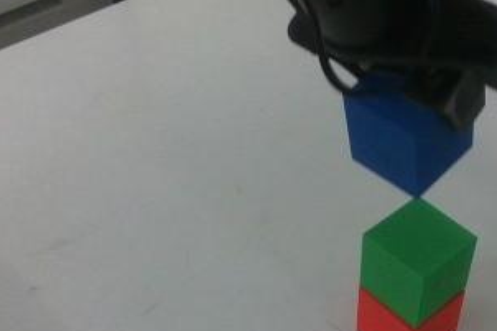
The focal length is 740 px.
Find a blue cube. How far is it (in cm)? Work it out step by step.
Position in the image: (404, 135)
Edge pixels: (345, 95), (448, 169)
Apparent span = √((448 − 345)² + (169 − 95)²) = 127 px
Actual span ≈ 7.0 cm
Depth = focal length × actual span ÷ apparent span = 740 × 7.0 ÷ 127 = 40.8 cm
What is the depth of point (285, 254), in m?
0.565
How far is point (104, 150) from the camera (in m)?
0.633
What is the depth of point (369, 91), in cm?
37.9
